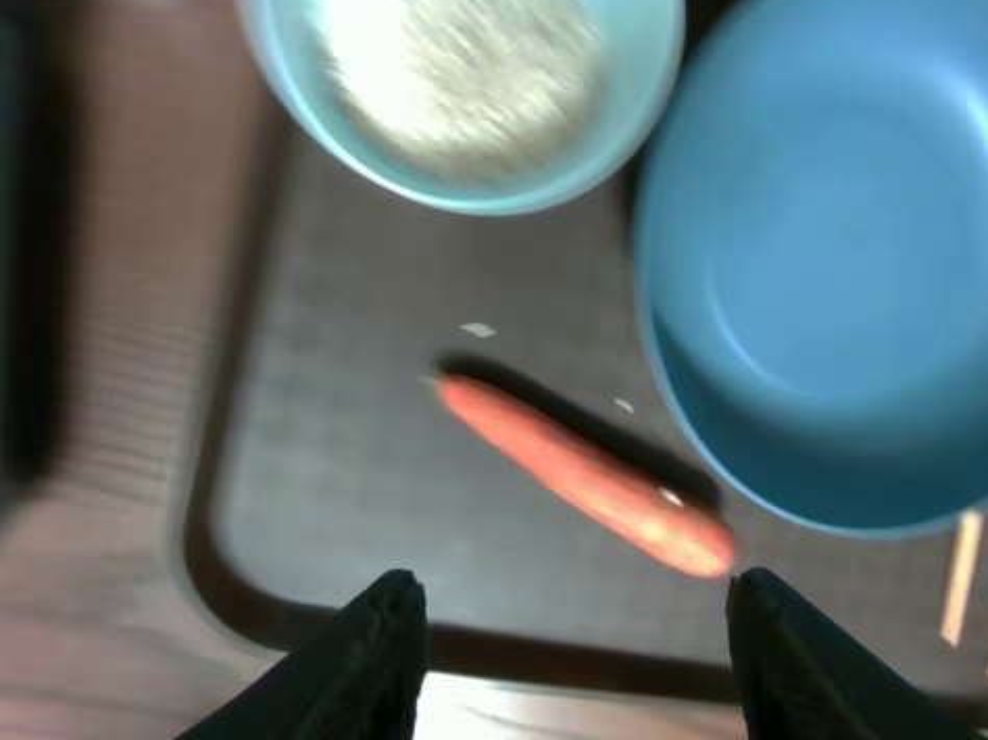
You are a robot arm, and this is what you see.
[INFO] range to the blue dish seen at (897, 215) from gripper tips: 243 mm
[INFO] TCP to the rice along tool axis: 169 mm
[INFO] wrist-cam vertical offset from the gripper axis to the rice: 63 mm up
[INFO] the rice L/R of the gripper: left
